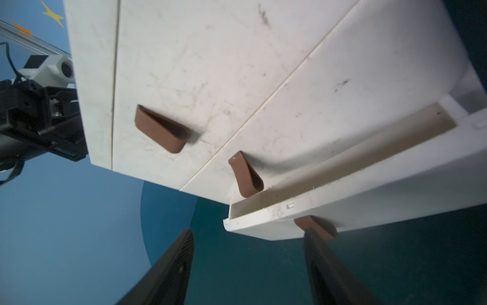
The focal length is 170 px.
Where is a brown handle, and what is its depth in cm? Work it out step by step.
Location: (171, 135)
Edges: (154, 140), (165, 117)
Apparent size = sqrt((165 - 154)**2 + (140 - 117)**2) = 25 px
Physical size ~ 1.7 cm
Depth = focal length * physical size / apparent size = 170 * 1.7 / 25 = 11.6 cm
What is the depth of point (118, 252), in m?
0.543
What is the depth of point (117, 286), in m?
0.523
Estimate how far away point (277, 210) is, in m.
0.167
